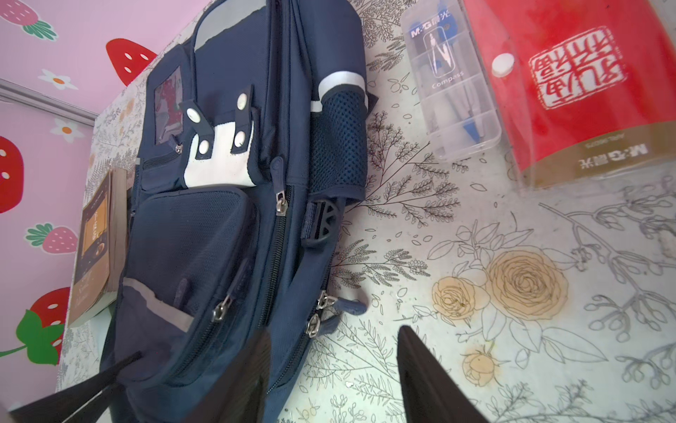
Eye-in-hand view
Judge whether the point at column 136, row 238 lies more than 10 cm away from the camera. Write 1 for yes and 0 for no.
1

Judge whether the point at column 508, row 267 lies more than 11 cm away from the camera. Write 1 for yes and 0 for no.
1

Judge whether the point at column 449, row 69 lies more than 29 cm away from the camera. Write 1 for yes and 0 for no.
0

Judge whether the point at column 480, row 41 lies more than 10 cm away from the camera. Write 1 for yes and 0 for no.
1

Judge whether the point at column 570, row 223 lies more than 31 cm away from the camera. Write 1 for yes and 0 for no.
0

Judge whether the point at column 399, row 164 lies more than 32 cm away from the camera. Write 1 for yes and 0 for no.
0

